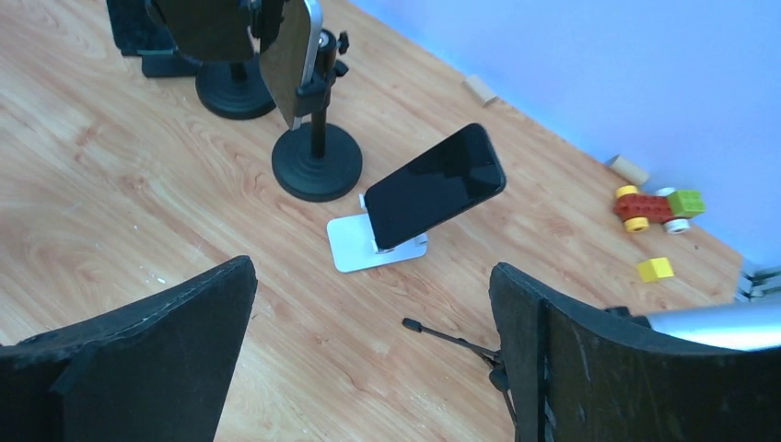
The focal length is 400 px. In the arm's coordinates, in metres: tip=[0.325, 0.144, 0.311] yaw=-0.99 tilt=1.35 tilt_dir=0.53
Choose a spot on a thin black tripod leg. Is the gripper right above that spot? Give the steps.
Thin black tripod leg: pixel (451, 340)
Where the gripper would land: (329, 362)
Error right in the image ≈ 0.122 m
Error up in the image ≈ 0.020 m
Image right, in the arm's axes = (cos(yaw), sin(yaw)) = (cos(-0.99), sin(-0.99)) = (0.549, -0.836)
Image up, in the arm's axes = (-sin(yaw), cos(yaw)) = (0.836, 0.549)
Move = error right · image right + error up · image up = 0.122 · (0.549, -0.836) + 0.020 · (0.836, 0.549) = (0.084, -0.091) m
Goal = tip + move = (0.325, 0.144) + (0.084, -0.091) = (0.409, 0.053) m
Length of the move = √(0.084² + (-0.091)²) = 0.124 m
Lined up (within 0.02 m)? 0.124 ≥ 0.02, so no
